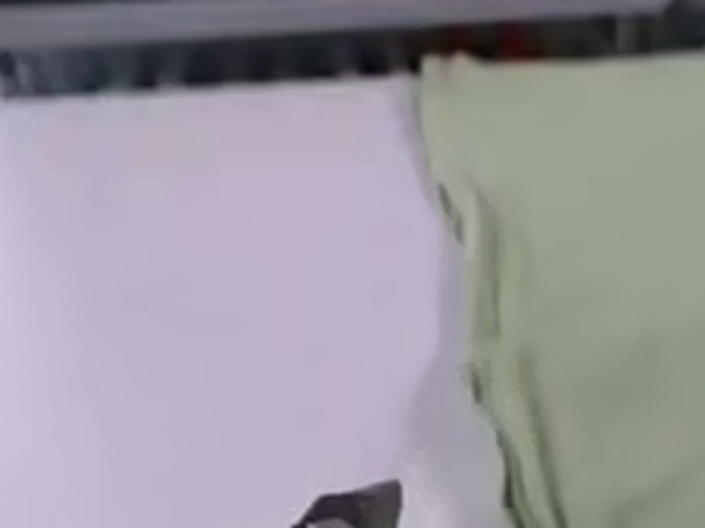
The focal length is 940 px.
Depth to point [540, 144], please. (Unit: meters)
About 0.509 meters.
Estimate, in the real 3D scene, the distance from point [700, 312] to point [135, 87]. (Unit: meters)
Close to 1.066 meters.
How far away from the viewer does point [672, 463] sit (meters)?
Approximately 0.277 meters.
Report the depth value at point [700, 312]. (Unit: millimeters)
Approximately 356 millimeters.
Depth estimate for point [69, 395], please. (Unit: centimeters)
I'd estimate 36.1 centimeters.
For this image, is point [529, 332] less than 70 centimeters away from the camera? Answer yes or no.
Yes.
